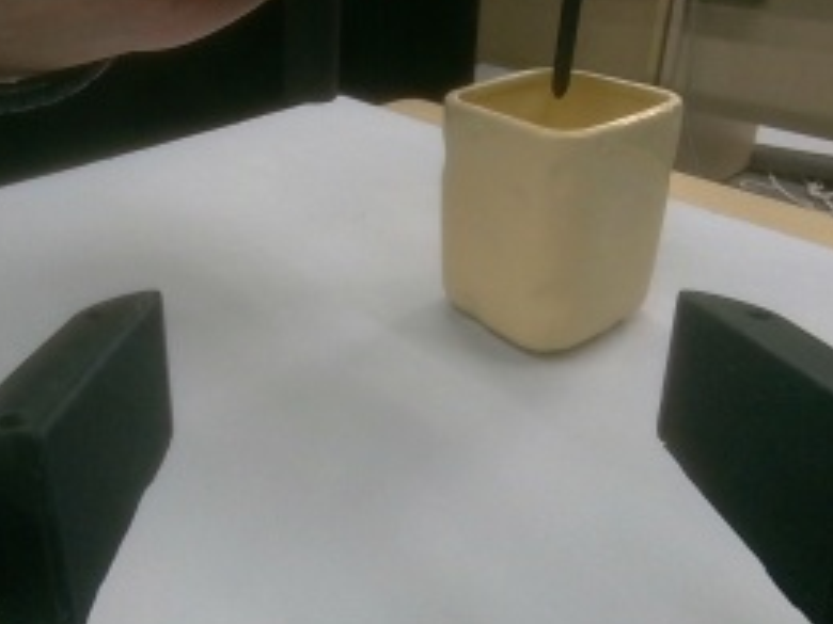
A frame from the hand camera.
The real width of the cream square cup is roughly 0.099 metres.
